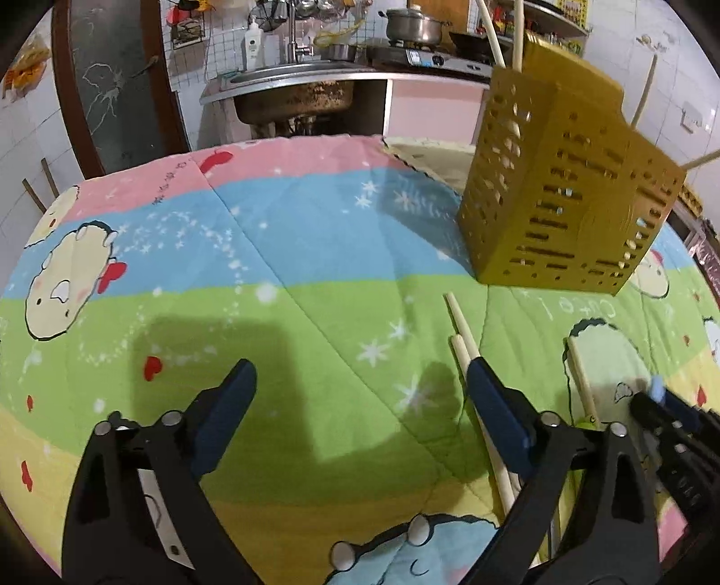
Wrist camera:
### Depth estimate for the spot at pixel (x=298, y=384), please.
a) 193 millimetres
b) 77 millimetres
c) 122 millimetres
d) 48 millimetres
c

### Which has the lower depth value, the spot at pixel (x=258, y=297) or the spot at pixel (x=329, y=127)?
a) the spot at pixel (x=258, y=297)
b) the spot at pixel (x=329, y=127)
a

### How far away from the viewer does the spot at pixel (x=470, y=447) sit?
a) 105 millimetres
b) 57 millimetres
a

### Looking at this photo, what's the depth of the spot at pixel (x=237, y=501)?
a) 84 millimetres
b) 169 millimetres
a

